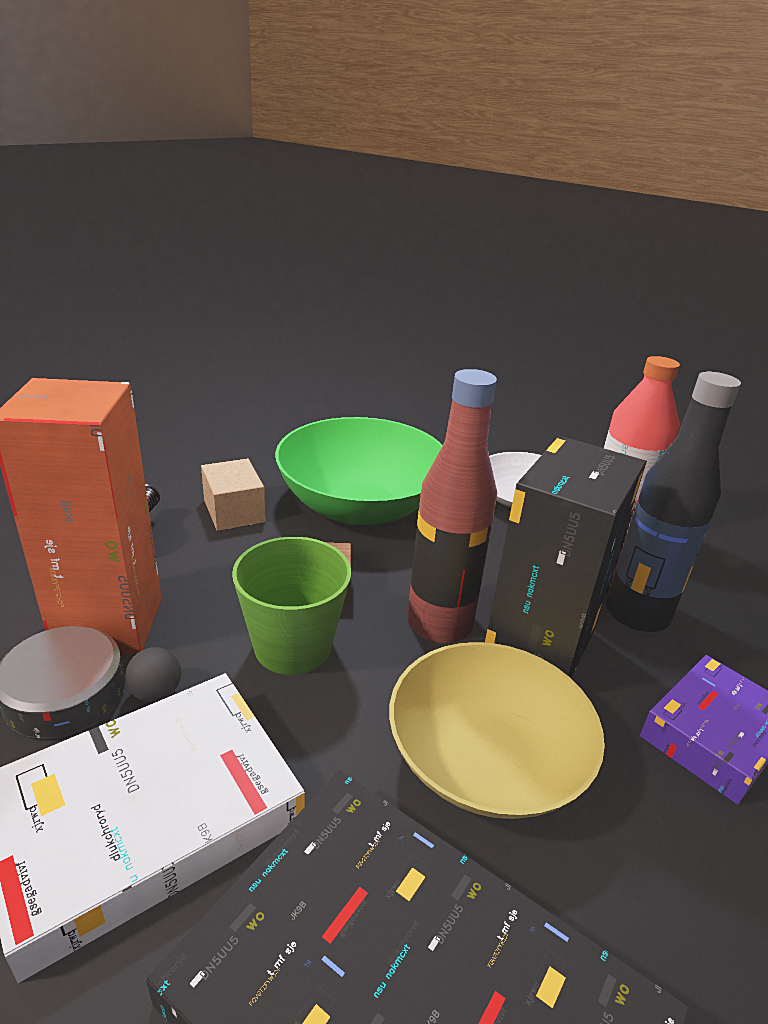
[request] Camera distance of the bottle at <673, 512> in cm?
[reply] 55.2
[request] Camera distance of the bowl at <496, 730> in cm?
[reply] 50.8
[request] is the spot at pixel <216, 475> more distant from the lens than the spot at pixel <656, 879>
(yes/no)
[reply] yes
